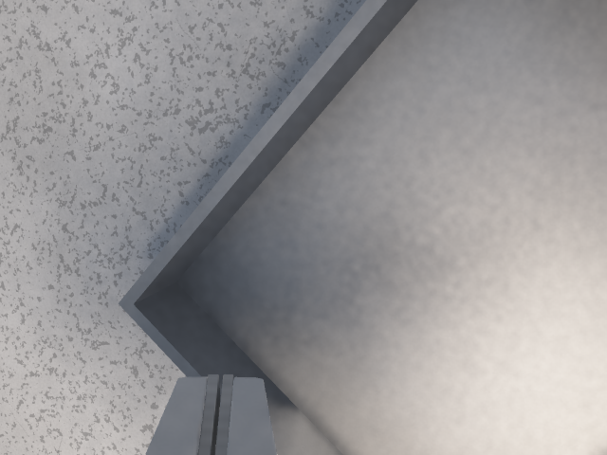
**What's the straight distance from point (x=26, y=43) over to the tray at (x=444, y=238) (inches)? No need to be exact.**
6 inches

**What's the straight distance from point (x=68, y=33) over to point (x=516, y=199) (inches)? No need to be exact.**
6 inches

**What's the straight distance from point (x=457, y=381) over to point (x=2, y=151) (inches)? No need to be exact.**
6 inches

**What's the straight distance from point (x=559, y=40) over to point (x=354, y=282) (inches)? No need to be exact.**
3 inches

